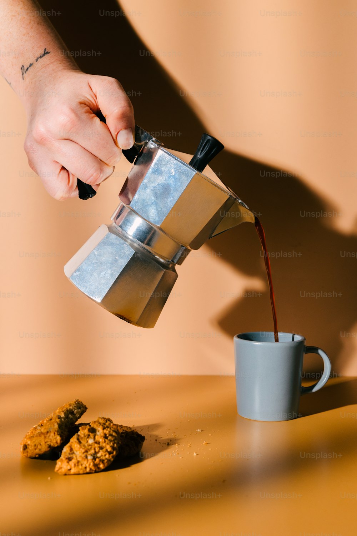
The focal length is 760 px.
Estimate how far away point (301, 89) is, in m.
0.740
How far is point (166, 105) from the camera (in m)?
0.745
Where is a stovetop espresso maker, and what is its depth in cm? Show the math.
Position in the image: (154, 229)
Edges: (102, 306), (215, 139)
Apparent span = √((215 - 102)² + (306 - 139)²) = 202 px
Real span ≈ 15.1 cm
Depth = focal length · real span / apparent span = 760 · 15.1 / 202 = 56.8 cm
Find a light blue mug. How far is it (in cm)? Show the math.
Position in the image: (272, 374)
Edges: (258, 420), (285, 333)
Apparent span = √((285 - 258)² + (420 - 333)²) = 91 px
Real span ≈ 7.5 cm
Depth = focal length · real span / apparent span = 760 · 7.5 / 91 = 62.6 cm
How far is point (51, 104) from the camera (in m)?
0.569
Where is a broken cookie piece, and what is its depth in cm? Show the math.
Position in the image: (52, 430)
Edges: (22, 455), (83, 403)
Apparent span = √((83 - 22)² + (455 - 403)²) = 80 px
Real span ≈ 5.8 cm
Depth = focal length · real span / apparent span = 760 · 5.8 / 80 = 55.1 cm
